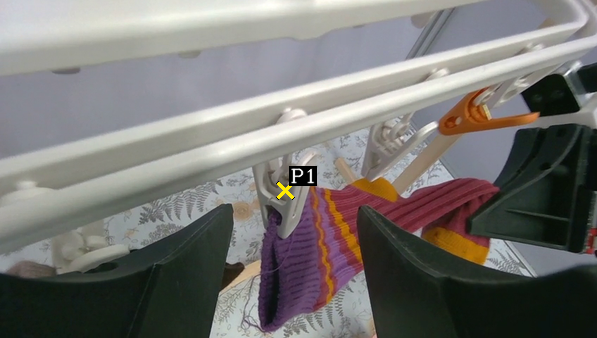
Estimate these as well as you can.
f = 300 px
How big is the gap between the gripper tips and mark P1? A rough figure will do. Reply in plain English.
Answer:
Mark P1 is 2 centimeters away.
